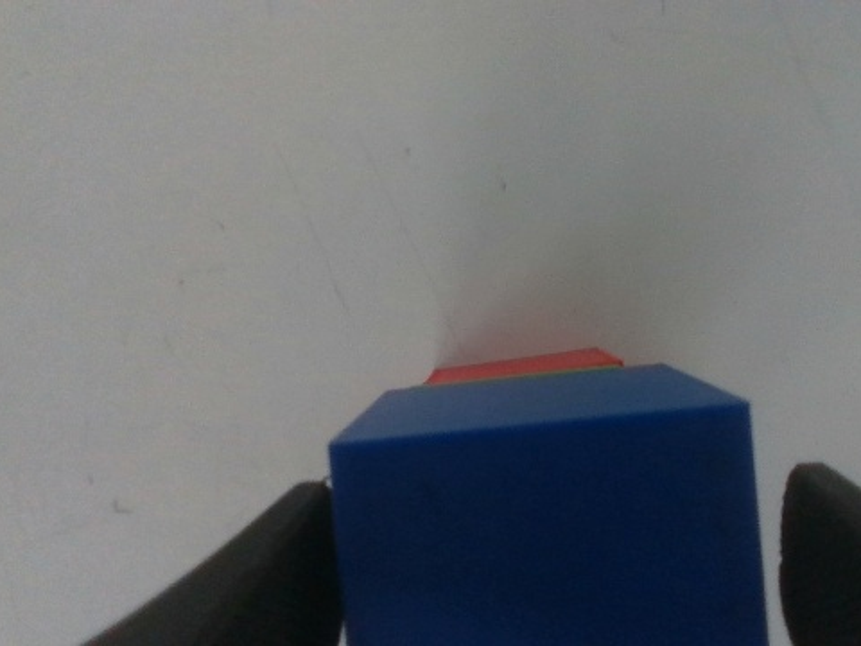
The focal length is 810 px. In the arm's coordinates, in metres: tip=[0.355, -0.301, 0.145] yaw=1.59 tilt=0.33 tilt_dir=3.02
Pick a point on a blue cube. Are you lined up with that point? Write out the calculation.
Blue cube: pixel (547, 494)
Spot straight below the gripper: (572, 522)
Error right in the picture ~ -0.005 m
Error up in the picture ~ 0.008 m
Picture right, in the arm's axes = (cos(yaw), sin(yaw)) = (cos(1.59), sin(1.59)) = (-0.019, 1.000)
Picture up, in the arm's axes = (-sin(yaw), cos(yaw)) = (-1.000, -0.019)
Move = error right * picture right + error up * picture up = -0.005 * (-0.019, 1.000) + 0.008 * (-1.000, -0.019) = (-0.008, -0.005) m
Goal = tip + move = (0.355, -0.301) + (-0.008, -0.005) = (0.347, -0.306) m
Length of the move = sqrt((-0.008)**2 + (-0.005)**2) = 0.009 m
Lined up (within 0.02 m)? 0.009 < 0.02, so yes
